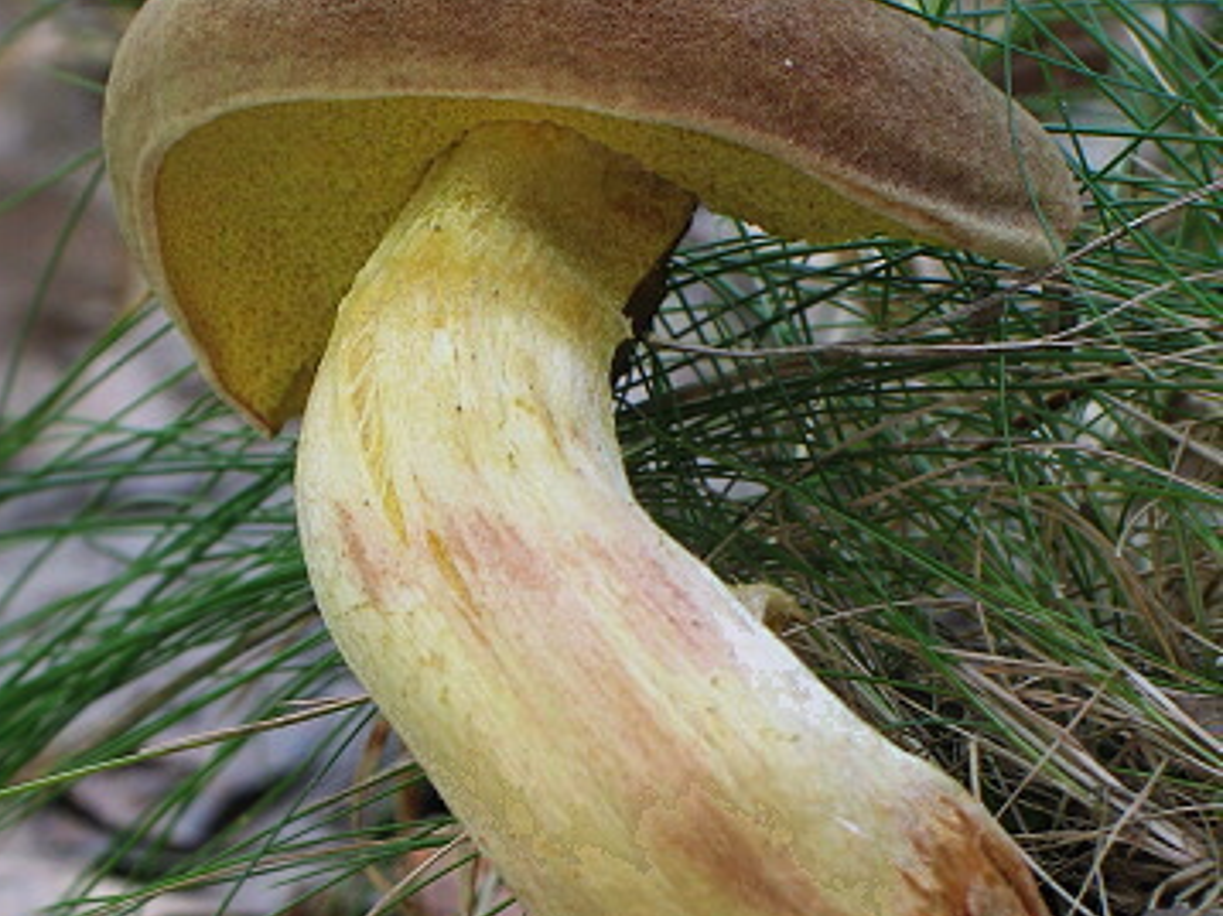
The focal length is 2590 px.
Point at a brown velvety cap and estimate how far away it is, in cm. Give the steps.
Location: (531, 35)
Opposite edges: (107, 111), (1023, 111)
Size in pixels = 1023 - 107 = 916 px
True size ≈ 6.8 cm
Depth = focal length · true size / size in pixels = 2590 · 6.8 / 916 = 19.2 cm
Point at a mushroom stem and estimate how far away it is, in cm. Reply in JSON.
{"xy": [667, 719], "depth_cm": 18.6}
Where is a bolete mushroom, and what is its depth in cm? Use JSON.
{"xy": [497, 517], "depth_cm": 19.2}
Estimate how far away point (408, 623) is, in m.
0.192
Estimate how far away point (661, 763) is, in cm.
18.4
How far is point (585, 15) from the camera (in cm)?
18.6
